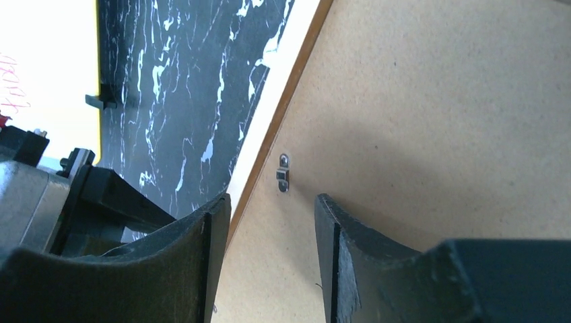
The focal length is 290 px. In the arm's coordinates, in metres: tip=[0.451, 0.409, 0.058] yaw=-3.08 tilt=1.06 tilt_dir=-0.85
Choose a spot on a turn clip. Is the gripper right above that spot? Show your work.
Turn clip: at (285, 171)
Going straight down, the gripper lands at: (306, 191)
Gap right in the image ≈ -0.015 m
Gap up in the image ≈ 0.010 m
Image right, in the arm's axes = (cos(yaw), sin(yaw)) = (cos(-3.08), sin(-3.08)) = (-0.998, -0.062)
Image up, in the arm's axes = (-sin(yaw), cos(yaw)) = (0.062, -0.998)
Move = gap right × image right + gap up × image up = -0.015 × (-0.998, -0.062) + 0.010 × (0.062, -0.998) = (0.016, -0.009) m
New position = tip + move = (0.451, 0.409) + (0.016, -0.009) = (0.467, 0.400) m
Distance to move = √(0.016² + (-0.009)²) = 0.018 m
Lined up (within 0.02 m)? 0.018 < 0.02, so yes
